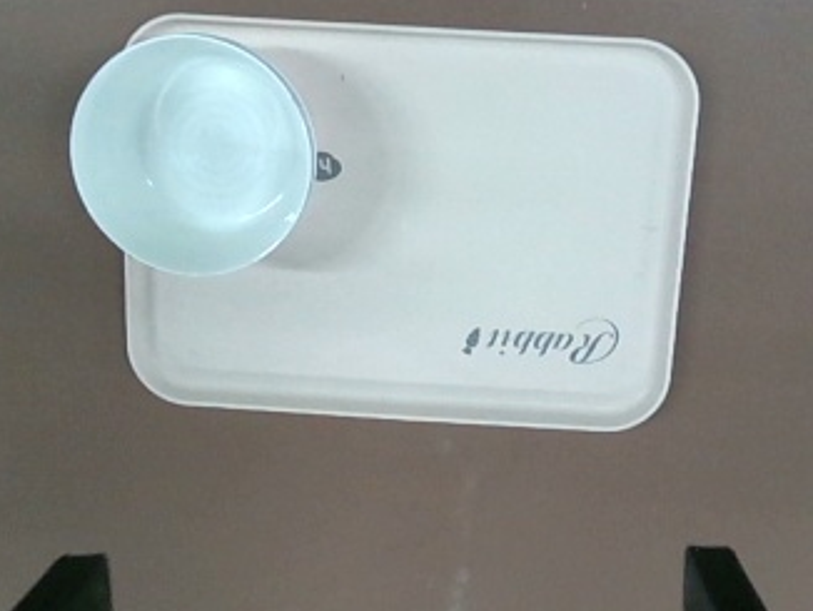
distance the tray near (482, 240) to the bowl near (198, 150): 160 millimetres.
the bowl width, estimated: 119 millimetres.
the bowl depth estimate: 511 millimetres.
